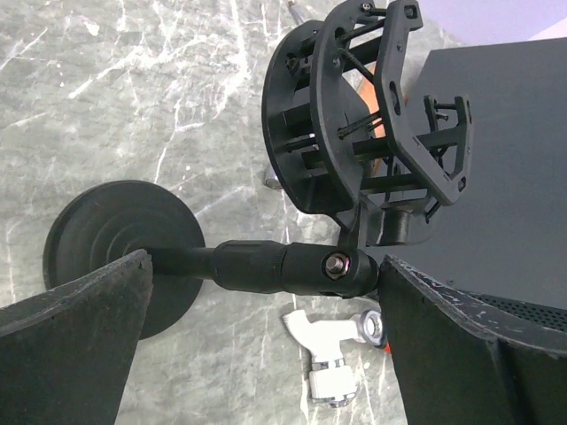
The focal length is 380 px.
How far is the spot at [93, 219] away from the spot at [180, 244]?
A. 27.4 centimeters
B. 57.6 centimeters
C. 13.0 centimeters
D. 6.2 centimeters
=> D
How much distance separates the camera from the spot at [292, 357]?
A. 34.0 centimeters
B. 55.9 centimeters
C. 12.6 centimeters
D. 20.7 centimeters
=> A
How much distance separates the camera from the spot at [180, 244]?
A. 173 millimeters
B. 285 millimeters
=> B
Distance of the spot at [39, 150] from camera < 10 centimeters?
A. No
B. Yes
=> A
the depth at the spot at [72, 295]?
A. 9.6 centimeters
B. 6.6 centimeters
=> A
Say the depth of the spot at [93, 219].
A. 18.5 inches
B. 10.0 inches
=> B
